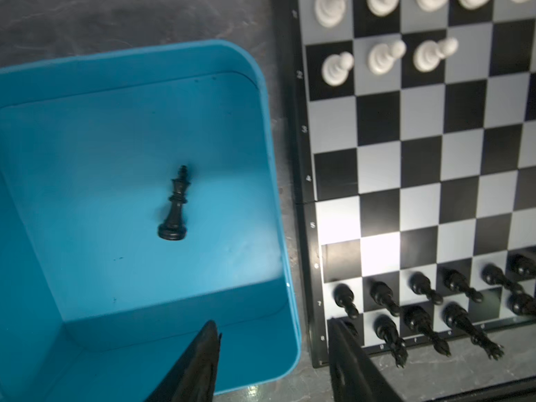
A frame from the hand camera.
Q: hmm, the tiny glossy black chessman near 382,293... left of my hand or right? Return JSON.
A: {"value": "right"}
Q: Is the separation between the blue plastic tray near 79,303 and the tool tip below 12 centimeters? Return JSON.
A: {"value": false}
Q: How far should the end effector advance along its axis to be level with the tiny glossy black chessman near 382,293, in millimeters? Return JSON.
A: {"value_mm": 70}
